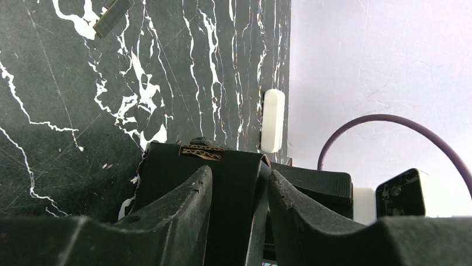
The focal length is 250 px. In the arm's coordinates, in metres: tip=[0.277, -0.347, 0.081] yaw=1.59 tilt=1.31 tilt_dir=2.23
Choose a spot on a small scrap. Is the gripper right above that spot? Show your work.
Small scrap: pixel (110, 17)
Going straight down, the gripper lands at: (239, 173)
Gap right in the image ≈ -0.017 m
Gap up in the image ≈ 0.085 m
Image right, in the arm's axes = (cos(yaw), sin(yaw)) = (cos(1.59), sin(1.59)) = (-0.019, 1.000)
Image up, in the arm's axes = (-sin(yaw), cos(yaw)) = (-1.000, -0.019)
Move = gap right * image right + gap up * image up = -0.017 * (-0.019, 1.000) + 0.085 * (-1.000, -0.019) = (-0.085, -0.019) m
New position = tip + move = (0.277, -0.347) + (-0.085, -0.019) = (0.192, -0.366) m
Distance to move = sqrt((-0.085)^2 + (-0.019)^2) = 0.087 m
Lined up (within 0.02 m)? 0.087 >= 0.02, so no
